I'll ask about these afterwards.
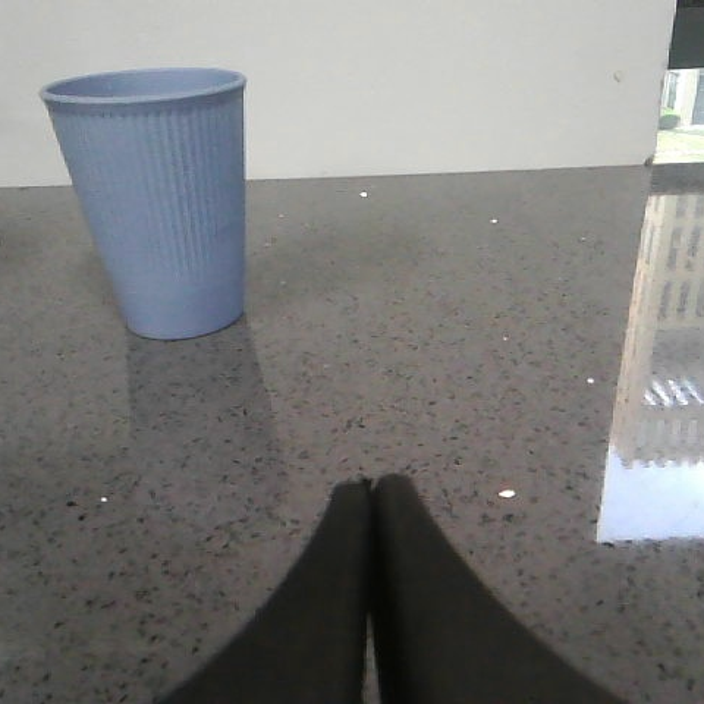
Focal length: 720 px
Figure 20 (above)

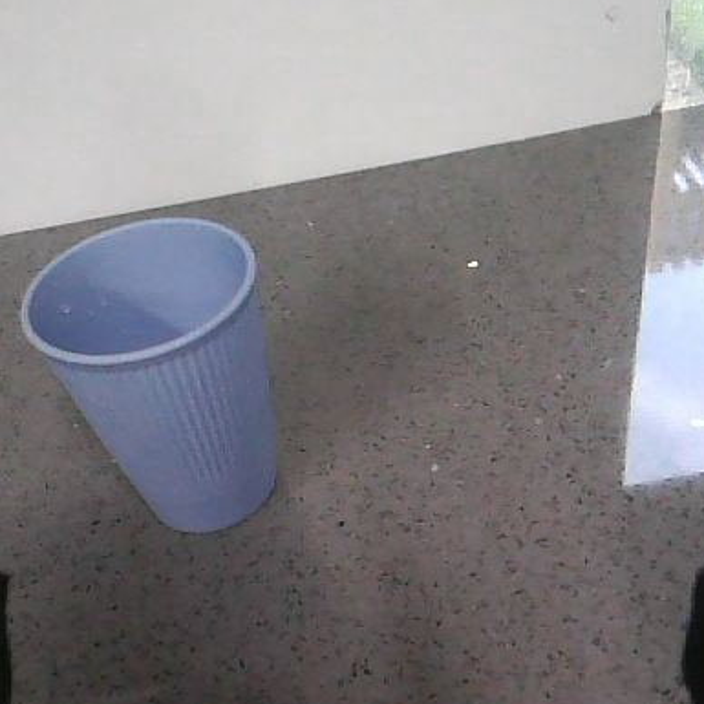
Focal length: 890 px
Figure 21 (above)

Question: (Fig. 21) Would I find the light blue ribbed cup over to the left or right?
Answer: Left.

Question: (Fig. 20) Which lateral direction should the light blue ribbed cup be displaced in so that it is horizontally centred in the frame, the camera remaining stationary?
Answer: Right.

